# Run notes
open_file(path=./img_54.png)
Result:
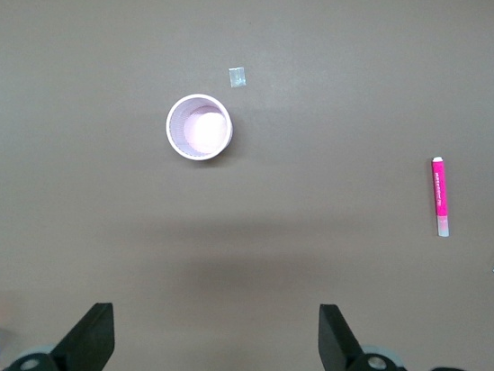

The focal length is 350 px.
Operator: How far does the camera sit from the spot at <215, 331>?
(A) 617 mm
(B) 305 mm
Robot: A
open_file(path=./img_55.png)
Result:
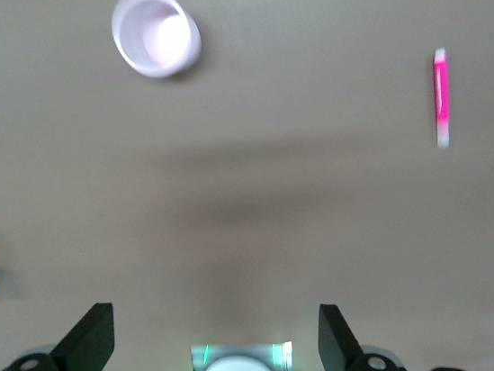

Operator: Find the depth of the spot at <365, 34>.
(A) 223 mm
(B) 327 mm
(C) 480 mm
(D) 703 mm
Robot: C
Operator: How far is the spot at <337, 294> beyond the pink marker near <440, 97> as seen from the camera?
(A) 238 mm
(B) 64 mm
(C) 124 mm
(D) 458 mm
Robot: C
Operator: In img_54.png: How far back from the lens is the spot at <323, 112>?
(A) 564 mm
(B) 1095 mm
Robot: A
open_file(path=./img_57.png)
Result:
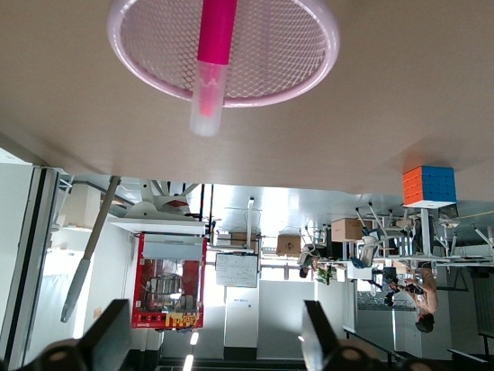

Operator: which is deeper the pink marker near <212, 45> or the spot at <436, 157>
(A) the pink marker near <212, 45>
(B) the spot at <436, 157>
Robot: B
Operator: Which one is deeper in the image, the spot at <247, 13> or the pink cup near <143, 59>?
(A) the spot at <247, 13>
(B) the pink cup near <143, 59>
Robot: A
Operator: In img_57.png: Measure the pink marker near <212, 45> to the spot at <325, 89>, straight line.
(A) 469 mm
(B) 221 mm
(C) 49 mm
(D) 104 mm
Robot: B
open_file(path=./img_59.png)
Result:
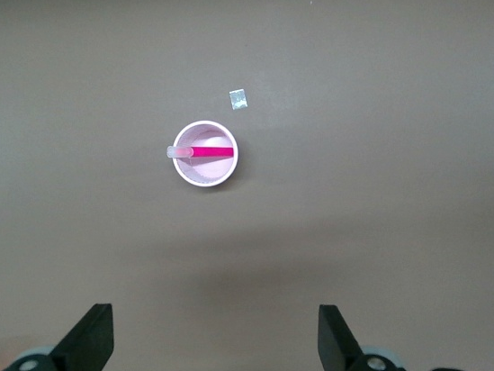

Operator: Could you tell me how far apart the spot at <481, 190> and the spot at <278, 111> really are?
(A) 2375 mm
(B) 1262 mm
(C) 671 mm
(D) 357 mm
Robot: D
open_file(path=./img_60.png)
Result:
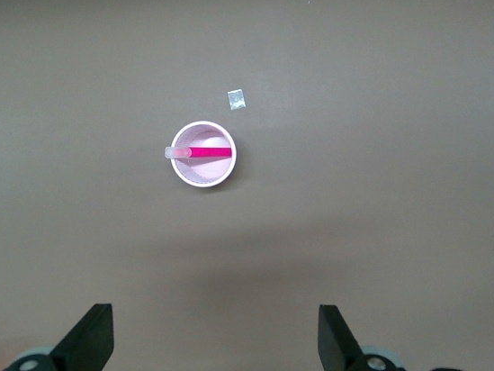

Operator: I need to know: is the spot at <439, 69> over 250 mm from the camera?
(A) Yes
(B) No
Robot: A
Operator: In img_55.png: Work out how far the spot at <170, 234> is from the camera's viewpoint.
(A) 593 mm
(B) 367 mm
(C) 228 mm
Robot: A
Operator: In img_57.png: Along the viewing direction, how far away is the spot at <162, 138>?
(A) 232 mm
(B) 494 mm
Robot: B
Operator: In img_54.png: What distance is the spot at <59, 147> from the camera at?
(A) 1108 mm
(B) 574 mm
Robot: B
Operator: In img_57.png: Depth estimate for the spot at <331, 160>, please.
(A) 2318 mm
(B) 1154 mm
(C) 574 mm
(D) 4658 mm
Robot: C
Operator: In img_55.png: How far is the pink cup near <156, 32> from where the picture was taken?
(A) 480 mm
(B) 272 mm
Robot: A
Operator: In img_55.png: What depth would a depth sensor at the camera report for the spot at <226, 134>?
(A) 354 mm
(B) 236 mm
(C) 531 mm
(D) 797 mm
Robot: C
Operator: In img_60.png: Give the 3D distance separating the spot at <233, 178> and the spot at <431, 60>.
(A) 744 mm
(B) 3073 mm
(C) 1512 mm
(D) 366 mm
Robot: D
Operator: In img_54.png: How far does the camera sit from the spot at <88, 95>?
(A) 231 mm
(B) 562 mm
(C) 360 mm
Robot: B
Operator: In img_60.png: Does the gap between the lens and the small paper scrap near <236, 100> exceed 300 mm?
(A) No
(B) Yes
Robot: B
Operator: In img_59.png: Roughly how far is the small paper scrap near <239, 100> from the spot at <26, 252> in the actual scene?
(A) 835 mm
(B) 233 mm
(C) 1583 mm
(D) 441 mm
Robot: D
